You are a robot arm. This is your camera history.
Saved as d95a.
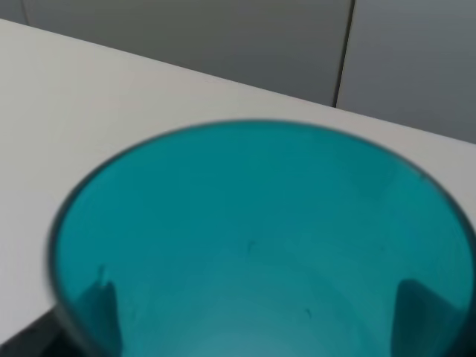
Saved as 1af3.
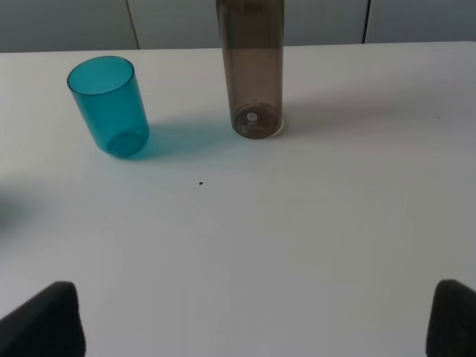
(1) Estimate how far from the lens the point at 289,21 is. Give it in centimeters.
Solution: ~75.9 cm.
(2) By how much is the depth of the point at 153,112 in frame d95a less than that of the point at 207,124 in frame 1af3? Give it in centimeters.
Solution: 24.9 cm.
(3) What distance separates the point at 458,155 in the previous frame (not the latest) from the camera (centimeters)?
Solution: ~28.8 cm.
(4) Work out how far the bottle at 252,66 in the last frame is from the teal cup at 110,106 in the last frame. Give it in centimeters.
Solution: ~15.1 cm.
